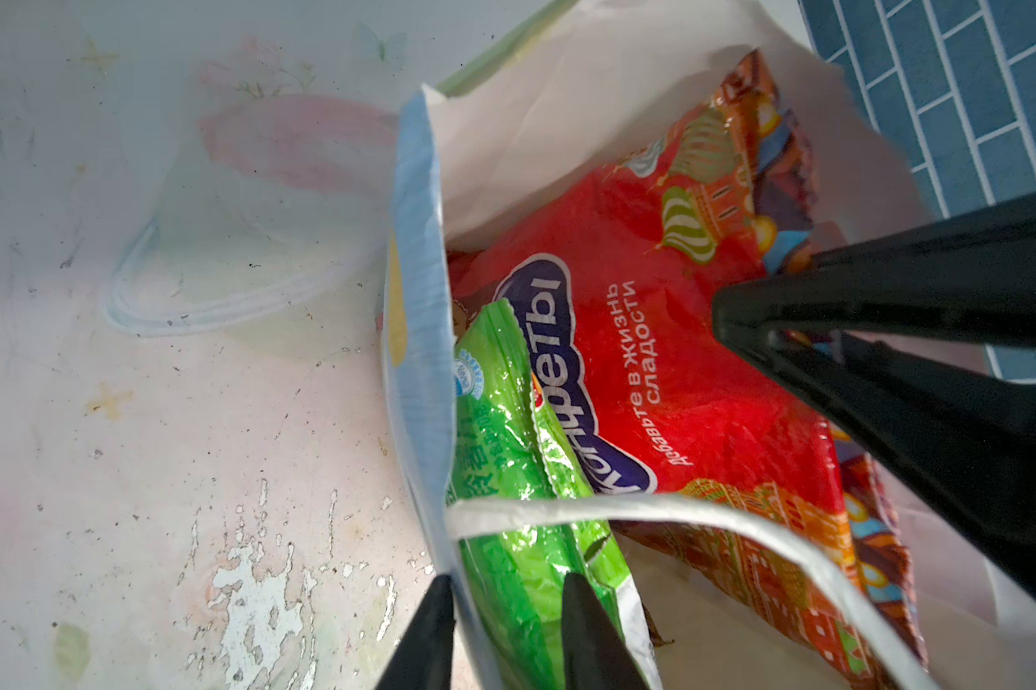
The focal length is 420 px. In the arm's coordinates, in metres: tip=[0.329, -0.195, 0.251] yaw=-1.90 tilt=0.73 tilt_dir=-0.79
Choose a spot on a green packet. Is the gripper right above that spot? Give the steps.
Green packet: pixel (514, 459)
Going straight down, the gripper lands at: (491, 565)
Error right in the image ≈ 0.012 m
Error up in the image ≈ 0.022 m
Image right, in the arm's axes = (cos(yaw), sin(yaw)) = (cos(-1.90), sin(-1.90)) = (-0.323, -0.946)
Image up, in the arm's axes = (-sin(yaw), cos(yaw)) = (0.946, -0.323)
Move = error right × image right + error up × image up = 0.012 × (-0.323, -0.946) + 0.022 × (0.946, -0.323) = (0.017, -0.018) m
Target = tip + move = (0.329, -0.195) + (0.017, -0.018) = (0.346, -0.213) m
Distance to move = √(0.017² + (-0.018)²) = 0.025 m
Lined up (within 0.02 m)? 0.025 ≥ 0.02, so no
